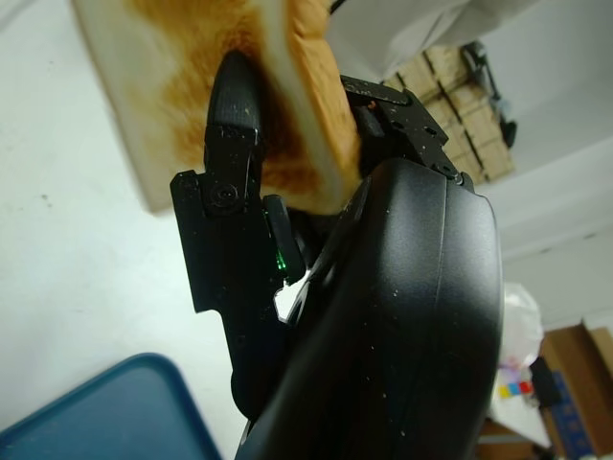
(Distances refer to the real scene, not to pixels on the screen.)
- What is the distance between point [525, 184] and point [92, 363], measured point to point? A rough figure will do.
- 321 centimeters.
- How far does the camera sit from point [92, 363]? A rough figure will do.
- 21 centimeters.
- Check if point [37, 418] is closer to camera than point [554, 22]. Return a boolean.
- True
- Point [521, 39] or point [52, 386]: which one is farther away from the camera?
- Point [521, 39].
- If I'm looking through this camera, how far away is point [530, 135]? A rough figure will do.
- 255 centimeters.
